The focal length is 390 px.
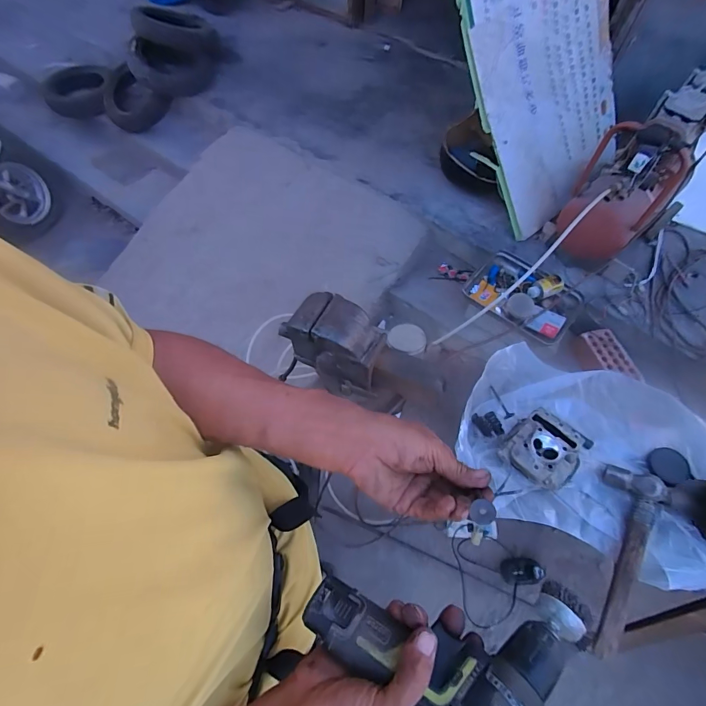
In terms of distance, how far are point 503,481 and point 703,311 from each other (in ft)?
3.662

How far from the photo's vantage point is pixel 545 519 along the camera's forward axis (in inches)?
26.50

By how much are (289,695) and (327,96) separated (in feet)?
6.845

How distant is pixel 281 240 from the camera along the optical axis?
161.9cm

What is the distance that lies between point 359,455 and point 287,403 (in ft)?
0.274

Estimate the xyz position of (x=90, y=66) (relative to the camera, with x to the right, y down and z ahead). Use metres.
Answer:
(-1.249, -1.366, 1.890)

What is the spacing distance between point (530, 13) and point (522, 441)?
1.346m

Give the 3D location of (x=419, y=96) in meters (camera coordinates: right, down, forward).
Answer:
(0.330, -1.243, 1.892)

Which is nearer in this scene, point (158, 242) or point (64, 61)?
point (158, 242)

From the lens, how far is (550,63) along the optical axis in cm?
129.7

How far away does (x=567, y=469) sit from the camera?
2.249ft

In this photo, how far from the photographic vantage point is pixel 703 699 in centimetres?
95.4

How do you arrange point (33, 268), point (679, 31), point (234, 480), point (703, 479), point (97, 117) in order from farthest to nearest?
point (97, 117)
point (679, 31)
point (703, 479)
point (234, 480)
point (33, 268)

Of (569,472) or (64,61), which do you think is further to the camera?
(64,61)

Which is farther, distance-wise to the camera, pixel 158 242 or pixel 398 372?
pixel 158 242

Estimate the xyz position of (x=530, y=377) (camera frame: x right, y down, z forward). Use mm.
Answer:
(383, 54, 827)

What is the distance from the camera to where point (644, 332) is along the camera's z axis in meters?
1.251

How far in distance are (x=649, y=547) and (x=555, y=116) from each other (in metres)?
1.380

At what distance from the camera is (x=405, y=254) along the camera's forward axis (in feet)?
4.837

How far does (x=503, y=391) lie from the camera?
0.816m

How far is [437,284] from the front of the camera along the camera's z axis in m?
1.495

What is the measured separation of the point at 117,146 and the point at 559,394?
2116 millimetres

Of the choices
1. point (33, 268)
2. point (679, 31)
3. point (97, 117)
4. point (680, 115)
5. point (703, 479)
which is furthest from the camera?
point (97, 117)
